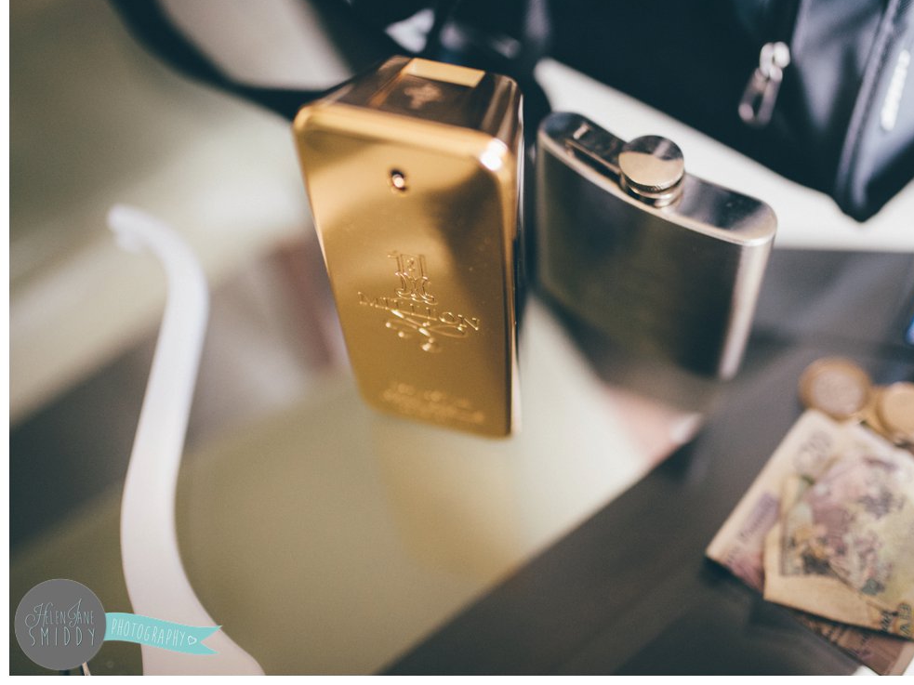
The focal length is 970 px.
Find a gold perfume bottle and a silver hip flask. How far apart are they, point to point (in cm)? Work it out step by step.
Gold perfume bottle: at (422, 234), depth ≈ 28.5 cm
Silver hip flask: at (648, 244), depth ≈ 33.6 cm
Difference across the image ≈ 7.2 cm
Depth difference = 33.6 - 28.5 = 5.1 cm
Straight-line distance = sqrt(difference across the image^2 + depth difference^2) = sqrt(7.2^2 + 5.1^2) = 8.8 cm
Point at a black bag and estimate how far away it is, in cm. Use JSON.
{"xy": [727, 38], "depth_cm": 40.6}
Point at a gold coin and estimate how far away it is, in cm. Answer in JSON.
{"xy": [835, 388], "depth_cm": 36.8}
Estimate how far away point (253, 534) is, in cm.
34.2
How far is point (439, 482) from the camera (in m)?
0.36
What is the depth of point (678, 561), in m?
0.34
